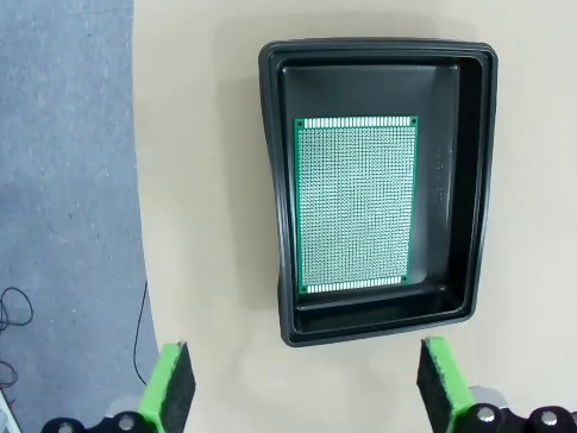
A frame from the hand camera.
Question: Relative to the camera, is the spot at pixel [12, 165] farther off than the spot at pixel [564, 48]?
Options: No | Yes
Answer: Yes

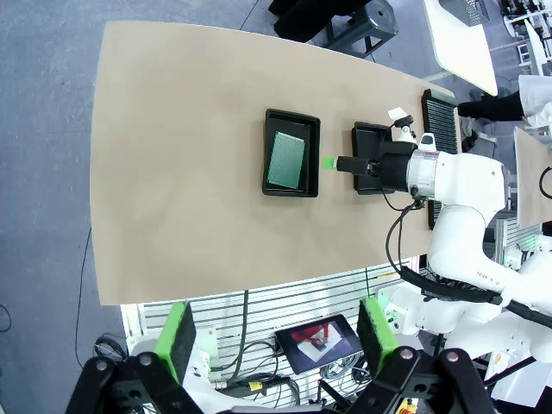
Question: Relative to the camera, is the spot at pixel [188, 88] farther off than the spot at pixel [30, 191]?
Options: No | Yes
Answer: No

